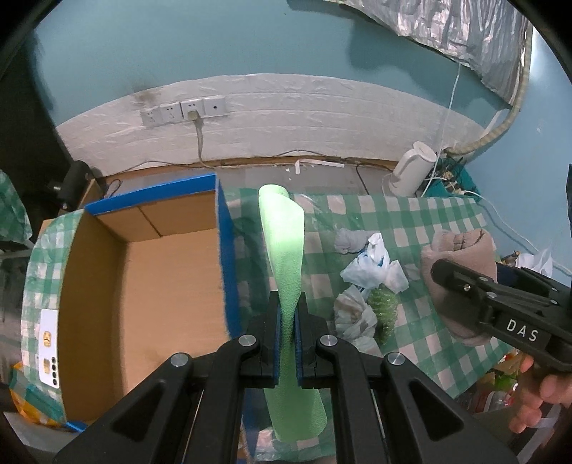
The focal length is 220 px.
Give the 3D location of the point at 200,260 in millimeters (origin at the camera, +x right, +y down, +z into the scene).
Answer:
(-125, 29, 309)

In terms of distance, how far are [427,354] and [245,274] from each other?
32.1cm

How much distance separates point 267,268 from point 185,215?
0.141 m

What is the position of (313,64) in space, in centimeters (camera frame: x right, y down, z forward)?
(9.5, -57.8, 54.0)

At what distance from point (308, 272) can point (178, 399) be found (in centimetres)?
27.2

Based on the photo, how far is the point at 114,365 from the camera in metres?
0.212

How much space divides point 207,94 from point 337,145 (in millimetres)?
572

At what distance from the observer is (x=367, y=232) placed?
0.359 m

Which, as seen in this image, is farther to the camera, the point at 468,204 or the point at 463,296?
the point at 468,204

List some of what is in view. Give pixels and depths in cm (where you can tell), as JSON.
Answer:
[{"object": "green foam sheet", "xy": [284, 243], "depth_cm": 12.6}, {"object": "open cardboard box", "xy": [143, 278], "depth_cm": 28.7}, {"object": "towel", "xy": [461, 257], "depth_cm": 12.3}, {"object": "grey cloth", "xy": [350, 239], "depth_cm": 31.4}, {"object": "green mesh ball", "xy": [383, 307]}]

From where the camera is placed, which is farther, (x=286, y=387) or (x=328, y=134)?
(x=328, y=134)

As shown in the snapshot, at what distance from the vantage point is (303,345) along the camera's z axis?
3.15 inches

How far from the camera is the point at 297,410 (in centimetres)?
10.3

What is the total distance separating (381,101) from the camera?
2.174 feet

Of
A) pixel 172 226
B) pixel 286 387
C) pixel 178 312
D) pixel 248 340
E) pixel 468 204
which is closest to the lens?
pixel 248 340

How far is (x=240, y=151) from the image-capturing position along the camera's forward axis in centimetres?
86.1

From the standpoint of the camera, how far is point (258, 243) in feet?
1.034

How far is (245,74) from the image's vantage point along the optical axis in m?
0.557
